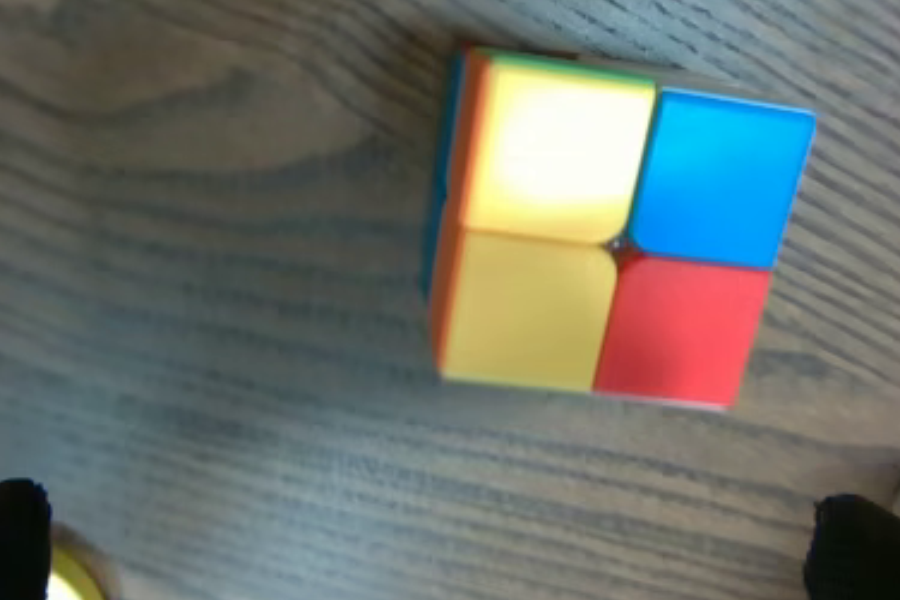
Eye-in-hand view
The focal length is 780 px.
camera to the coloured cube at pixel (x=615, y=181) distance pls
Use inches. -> 4.4
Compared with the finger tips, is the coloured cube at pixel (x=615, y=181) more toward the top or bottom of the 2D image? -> top
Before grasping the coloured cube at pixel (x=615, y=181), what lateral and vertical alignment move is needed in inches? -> 1.1 right / 1.2 up
